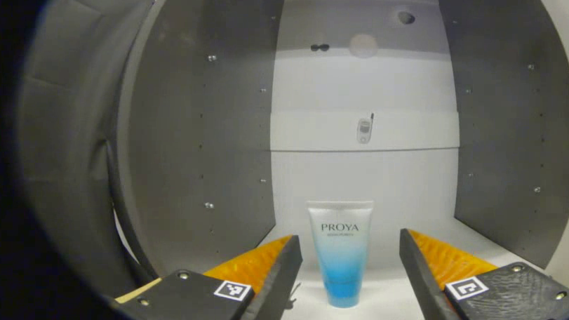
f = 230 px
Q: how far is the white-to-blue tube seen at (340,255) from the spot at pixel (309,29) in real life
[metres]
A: Roughly 0.466 m.
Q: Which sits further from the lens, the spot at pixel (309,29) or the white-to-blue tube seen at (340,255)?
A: The spot at pixel (309,29).
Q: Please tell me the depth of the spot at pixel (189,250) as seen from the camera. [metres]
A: Roughly 0.195 m.
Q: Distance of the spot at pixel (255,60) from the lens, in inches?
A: Roughly 13.1 in.
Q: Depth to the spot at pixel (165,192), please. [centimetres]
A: Roughly 17.5 cm.
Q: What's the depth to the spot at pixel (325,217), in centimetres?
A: Roughly 15.9 cm.
